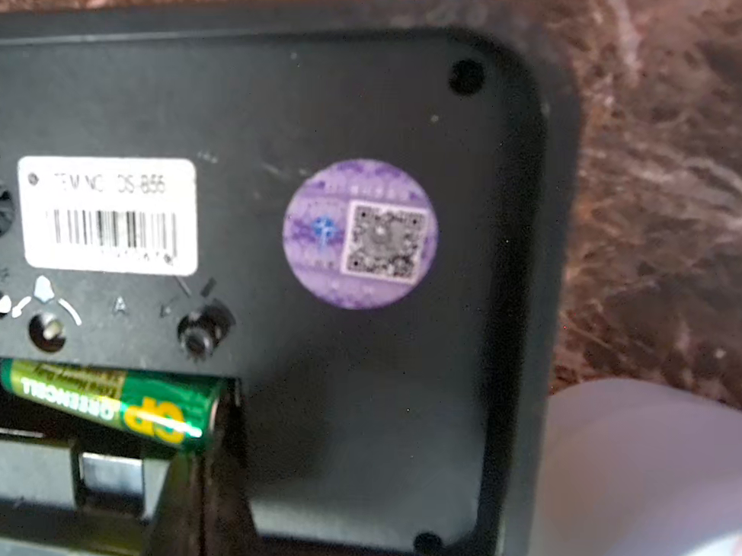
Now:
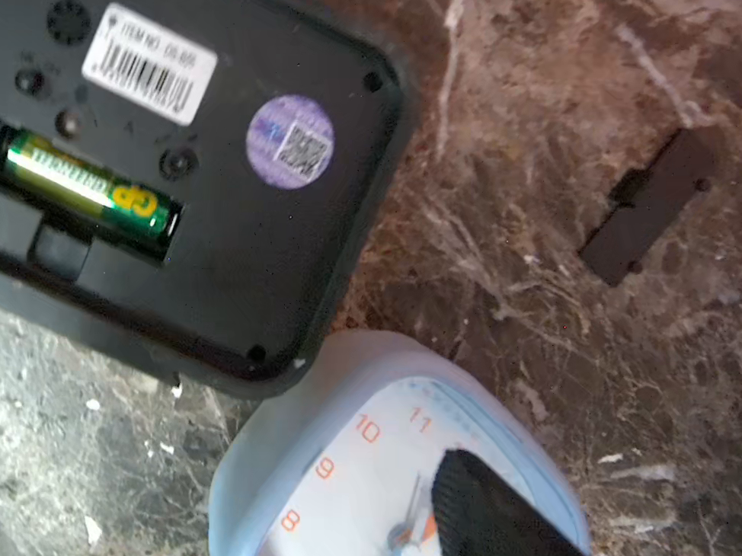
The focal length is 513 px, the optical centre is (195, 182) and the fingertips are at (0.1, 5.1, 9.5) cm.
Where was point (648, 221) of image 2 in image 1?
out of view
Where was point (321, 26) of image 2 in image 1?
[334, 36]
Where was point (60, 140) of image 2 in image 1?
[47, 356]
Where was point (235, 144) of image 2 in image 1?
[275, 269]
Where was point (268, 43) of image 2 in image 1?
[261, 100]
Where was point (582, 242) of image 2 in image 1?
out of view
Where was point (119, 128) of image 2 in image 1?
[109, 313]
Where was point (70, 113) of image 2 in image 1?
[44, 318]
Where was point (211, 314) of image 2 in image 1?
[337, 508]
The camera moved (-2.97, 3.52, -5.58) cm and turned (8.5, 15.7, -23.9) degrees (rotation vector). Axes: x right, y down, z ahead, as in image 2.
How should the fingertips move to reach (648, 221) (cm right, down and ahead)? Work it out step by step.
Same point in image 1: out of view, so can't triangulate
Estimated depth ~ 17.7 cm
Right of the camera ~ 15.7 cm
Down from the camera ~ 1.2 cm
From the fingertips = (right, down, depth) - fingertips = (15.7, 1.2, 17.7) - (0.1, 5.1, 9.5) = (15.6, -3.9, 8.2) cm
Would closing now pinch that exact spot? no
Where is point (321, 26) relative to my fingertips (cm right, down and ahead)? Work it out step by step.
Same point in image 1: (334, 36)
Lens distortion: small
Without the rotation = (334, 36) rotated by (-8.5, -15.7, 23.9) degrees = (221, 154)
Disparity in y = 154 - 26 = 128 px
Pixels from centre = 154 - 182 = -28 px
Depth = (focal length * move down - pixels from centre * move ahead) / disparity = (513 * 3.52 - (-28) * (-5.58)) / 128 = (1805.76 - 156.24) / 128 = 1649.52 / 128 = 12.9 cm
Right of the camera ~ 3.2 cm
Down from the camera ~ -3.7 cm
From the fingertips = (right, down, depth) - fingertips = (3.2, -3.7, 12.9) - (0.1, 5.1, 9.5) = (3.1, -8.8, 3.4) cm
Would closing now pinch that exact spot? no
